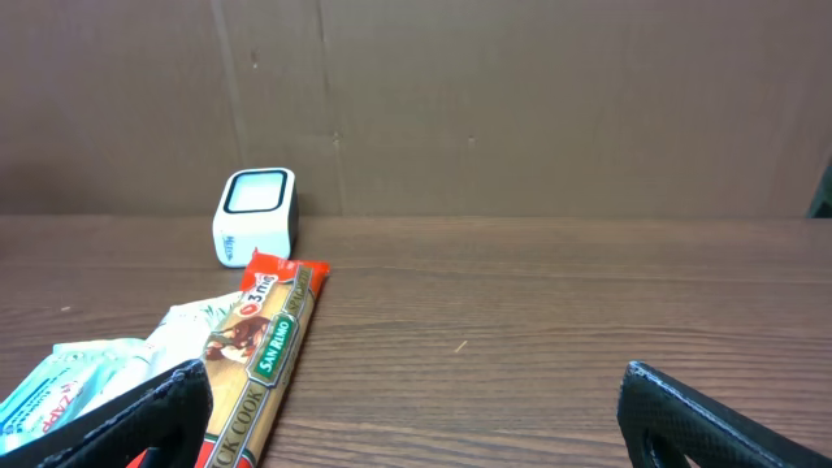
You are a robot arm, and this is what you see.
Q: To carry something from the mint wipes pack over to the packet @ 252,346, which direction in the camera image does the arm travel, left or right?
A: Right
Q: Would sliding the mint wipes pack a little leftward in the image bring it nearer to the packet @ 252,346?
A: No
